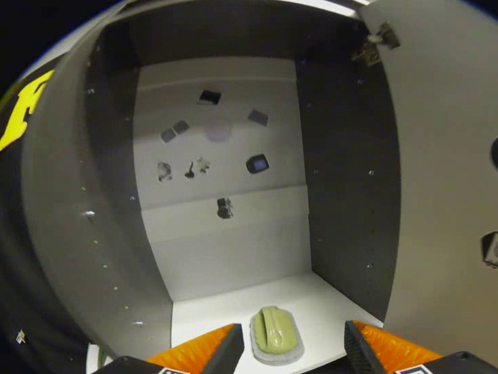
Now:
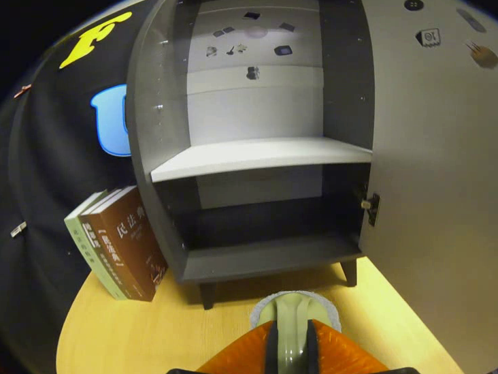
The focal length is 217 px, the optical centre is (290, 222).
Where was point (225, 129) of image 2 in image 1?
[206, 281]
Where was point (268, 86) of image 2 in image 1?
[245, 225]
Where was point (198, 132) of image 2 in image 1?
[178, 288]
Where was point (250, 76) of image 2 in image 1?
[222, 214]
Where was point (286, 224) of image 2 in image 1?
hidden
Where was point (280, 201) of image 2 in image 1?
hidden
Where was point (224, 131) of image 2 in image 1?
[205, 284]
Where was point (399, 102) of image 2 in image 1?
[422, 311]
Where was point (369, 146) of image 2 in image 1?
[374, 316]
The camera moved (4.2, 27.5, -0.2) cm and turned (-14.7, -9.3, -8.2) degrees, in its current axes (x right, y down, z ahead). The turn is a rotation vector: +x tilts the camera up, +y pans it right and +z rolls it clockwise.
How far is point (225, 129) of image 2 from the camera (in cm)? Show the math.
In image 1: (206, 281)
Lens distortion: too large to triangulate
Depth ≈ 48.9 cm
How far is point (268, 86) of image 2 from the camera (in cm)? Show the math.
In image 1: (245, 225)
Lens distortion: too large to triangulate
Depth ≈ 45.1 cm
